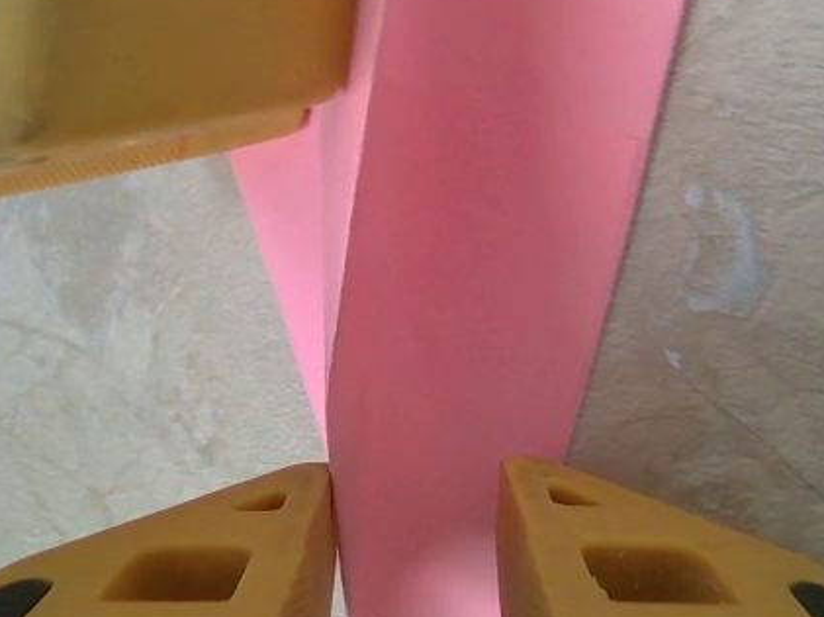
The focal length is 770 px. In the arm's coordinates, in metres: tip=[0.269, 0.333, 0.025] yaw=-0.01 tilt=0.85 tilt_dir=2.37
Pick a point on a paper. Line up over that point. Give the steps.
Paper: pixel (517, 143)
Going straight down, the gripper lands at: (471, 477)
Error right in the picture ≈ 0.010 m
Error up in the picture ≈ 0.043 m
Picture right, in the arm's axes = (cos(yaw), sin(yaw)) = (cos(-0.01), sin(-0.01)) = (1.000, -0.010)
Picture up, in the arm's axes = (-sin(yaw), cos(yaw)) = (0.010, 1.000)
Move = error right × picture right + error up × picture up = 0.010 × (1.000, -0.010) + 0.043 × (0.010, 1.000) = (0.010, 0.043) m
Goal = tip + move = (0.269, 0.333) + (0.010, 0.043) = (0.279, 0.376) m
Length of the move = √(0.010² + 0.043²) = 0.044 m
Lined up before moving (within 0.02 m)? 0.044 ≥ 0.02, so no
